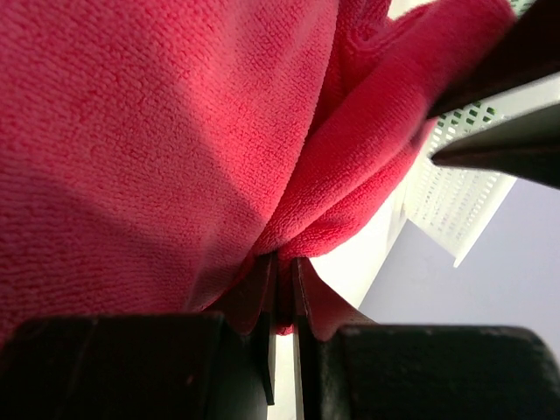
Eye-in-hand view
Along the camera's viewing axis, the point at (66, 156) is 6.1 cm out.
The additional distance from the camera to the point at (493, 220), beyond the point at (128, 252), is 59.0 cm.
From the lens, the point at (466, 155) is about 11.1 cm away.
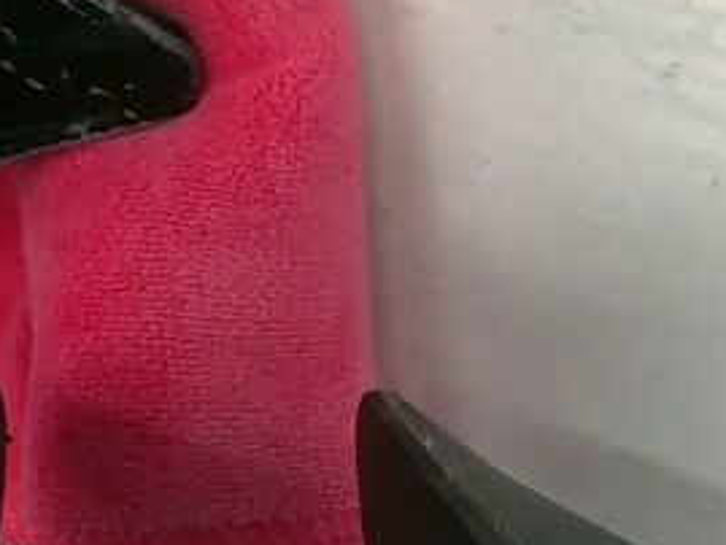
Along the camera's viewing axis, the point at (90, 4) is 15.3 cm out.
From the lens, the point at (268, 505) is about 16.6 cm away.
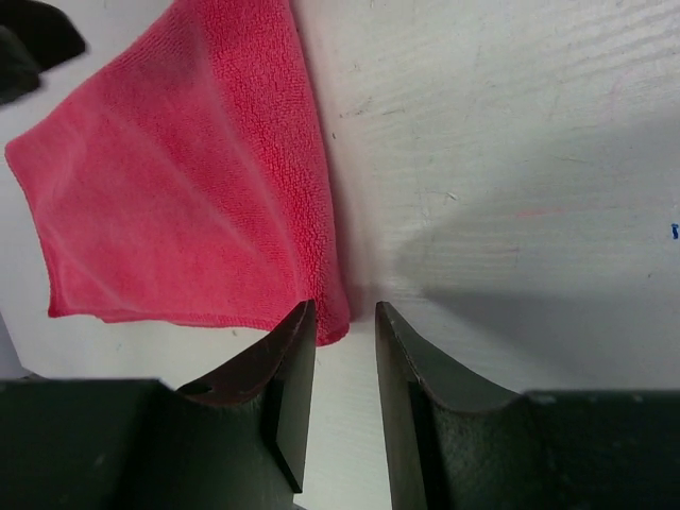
Along the camera's viewing axis, the point at (293, 326) is 11.6 cm out.
From the lens, the point at (141, 172) is about 22.6 cm away.
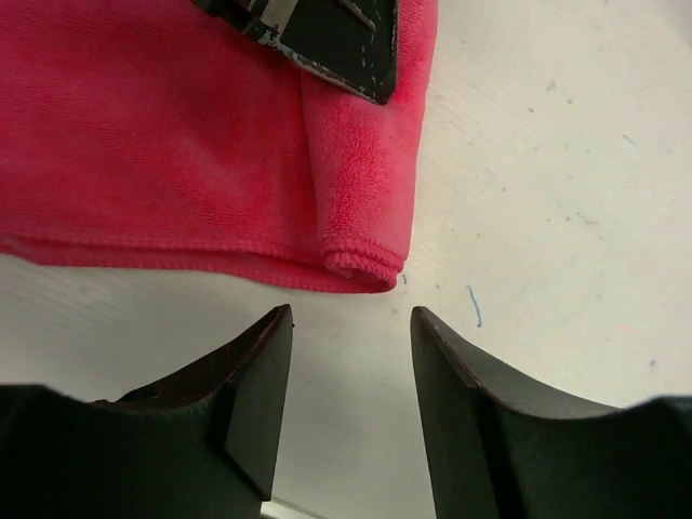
Along the camera's viewing axis, the point at (157, 44) is 17.3 cm out.
From the lens, the point at (132, 190) is about 17.6 cm away.
